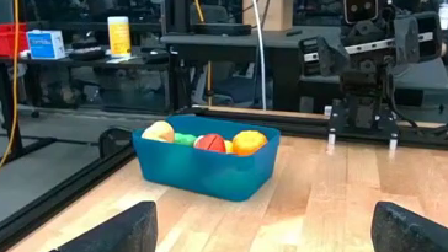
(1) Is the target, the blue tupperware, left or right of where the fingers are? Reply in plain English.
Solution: With the gripper as reference, the blue tupperware sits to the left.
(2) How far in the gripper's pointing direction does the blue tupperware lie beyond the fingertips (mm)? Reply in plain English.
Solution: Only counting the approach direction, the blue tupperware is forward of the fingertip plane by 369 millimetres.
